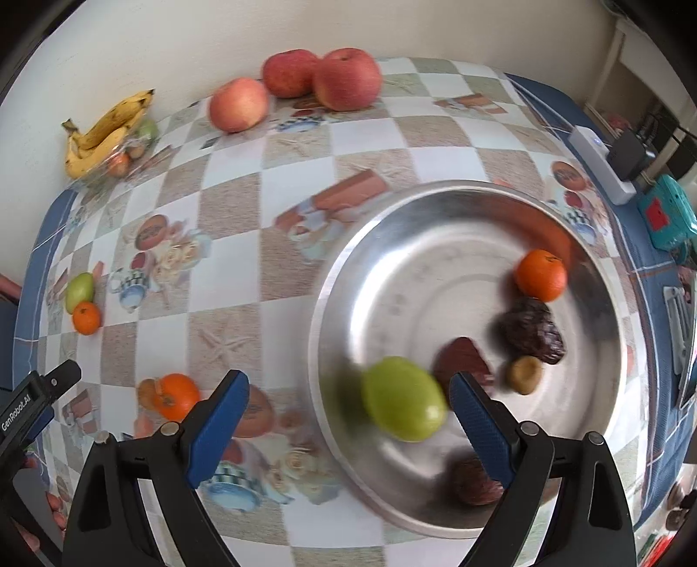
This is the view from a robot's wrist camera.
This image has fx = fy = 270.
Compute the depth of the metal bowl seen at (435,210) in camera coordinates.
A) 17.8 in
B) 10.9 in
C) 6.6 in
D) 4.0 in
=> C
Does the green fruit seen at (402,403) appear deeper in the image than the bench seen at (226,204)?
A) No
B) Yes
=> A
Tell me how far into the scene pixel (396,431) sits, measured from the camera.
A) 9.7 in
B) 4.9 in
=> B
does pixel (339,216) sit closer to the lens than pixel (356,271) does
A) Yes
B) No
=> B
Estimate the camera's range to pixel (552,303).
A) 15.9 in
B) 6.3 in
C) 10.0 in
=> B
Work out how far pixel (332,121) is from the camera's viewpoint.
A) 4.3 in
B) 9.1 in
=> B
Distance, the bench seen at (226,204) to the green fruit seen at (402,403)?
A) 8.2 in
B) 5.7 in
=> A
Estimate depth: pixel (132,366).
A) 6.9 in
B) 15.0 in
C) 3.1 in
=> A
